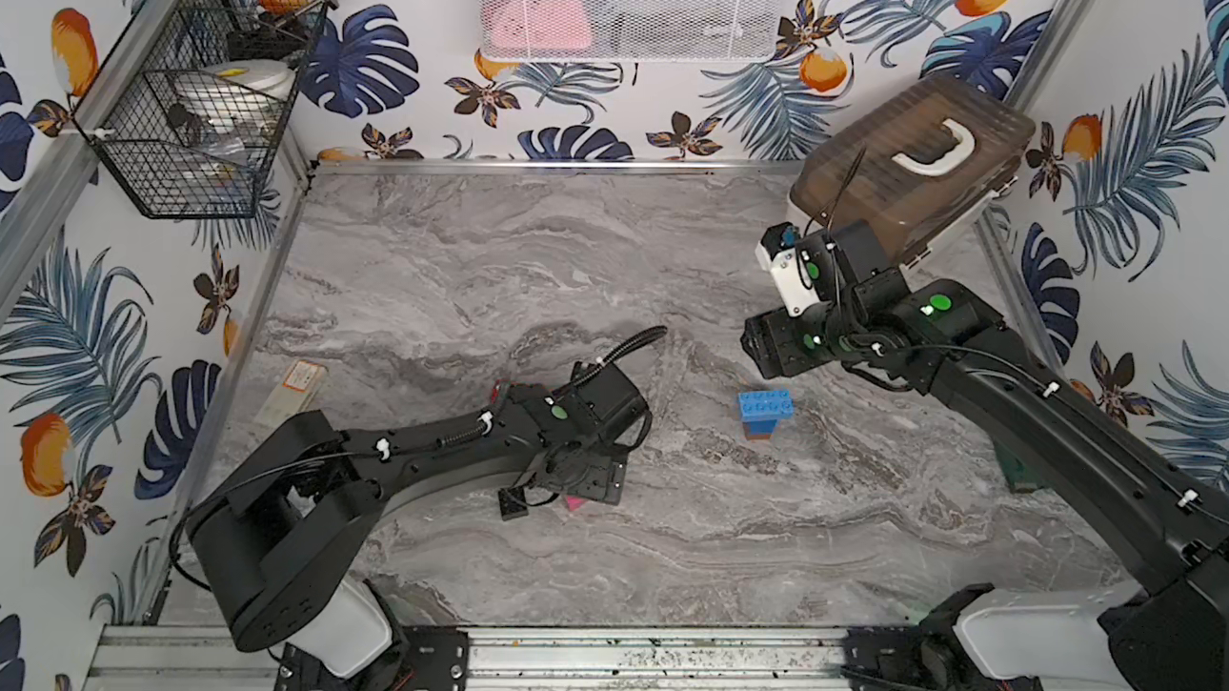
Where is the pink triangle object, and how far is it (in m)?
(537, 15), 0.893 m
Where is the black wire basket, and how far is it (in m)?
(190, 115), 0.838 m
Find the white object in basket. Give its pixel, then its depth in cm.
(239, 103), 82.5 cm
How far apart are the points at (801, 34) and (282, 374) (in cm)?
89.7
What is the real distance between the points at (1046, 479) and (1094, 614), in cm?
11.5
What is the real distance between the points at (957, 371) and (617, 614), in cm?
49.5
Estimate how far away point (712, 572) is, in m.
0.829
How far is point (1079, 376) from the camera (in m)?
1.019
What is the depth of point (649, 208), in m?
1.187
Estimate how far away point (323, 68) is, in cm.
112.2
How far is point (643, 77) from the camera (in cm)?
114.3
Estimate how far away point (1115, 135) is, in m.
0.944
